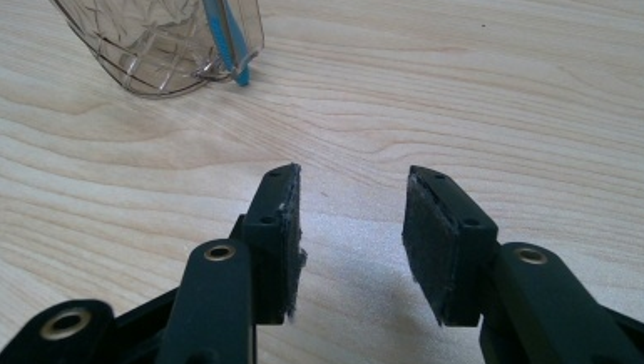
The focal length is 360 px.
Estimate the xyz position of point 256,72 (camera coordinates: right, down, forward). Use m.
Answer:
(-0.034, -0.058, 0.193)

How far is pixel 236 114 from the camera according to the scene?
0.177m

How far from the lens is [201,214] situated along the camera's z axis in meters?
0.147

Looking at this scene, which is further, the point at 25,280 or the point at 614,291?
the point at 25,280

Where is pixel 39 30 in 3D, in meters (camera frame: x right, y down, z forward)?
(-0.187, -0.100, 0.241)

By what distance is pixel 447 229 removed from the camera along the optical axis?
7.5cm

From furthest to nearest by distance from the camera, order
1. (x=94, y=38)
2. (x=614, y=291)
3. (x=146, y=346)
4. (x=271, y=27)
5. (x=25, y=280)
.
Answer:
(x=271, y=27) > (x=94, y=38) > (x=25, y=280) > (x=614, y=291) > (x=146, y=346)

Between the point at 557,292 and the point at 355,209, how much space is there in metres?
0.087

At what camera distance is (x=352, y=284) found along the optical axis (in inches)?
4.94

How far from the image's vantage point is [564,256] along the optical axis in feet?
0.404

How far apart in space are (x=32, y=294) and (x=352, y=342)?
120 millimetres

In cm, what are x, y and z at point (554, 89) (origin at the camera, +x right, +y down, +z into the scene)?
(10.6, -4.3, 16.5)

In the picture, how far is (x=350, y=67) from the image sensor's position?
187 mm

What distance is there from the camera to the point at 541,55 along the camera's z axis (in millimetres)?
178

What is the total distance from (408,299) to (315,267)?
0.111ft

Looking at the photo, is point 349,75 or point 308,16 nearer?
point 349,75

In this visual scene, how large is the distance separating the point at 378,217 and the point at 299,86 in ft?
0.274

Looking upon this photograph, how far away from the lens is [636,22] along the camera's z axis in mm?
184

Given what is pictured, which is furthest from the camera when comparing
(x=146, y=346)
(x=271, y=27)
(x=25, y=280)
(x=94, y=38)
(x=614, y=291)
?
(x=271, y=27)

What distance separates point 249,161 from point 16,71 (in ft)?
0.565

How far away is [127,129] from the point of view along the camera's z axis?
0.587 ft

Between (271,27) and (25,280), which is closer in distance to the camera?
(25,280)
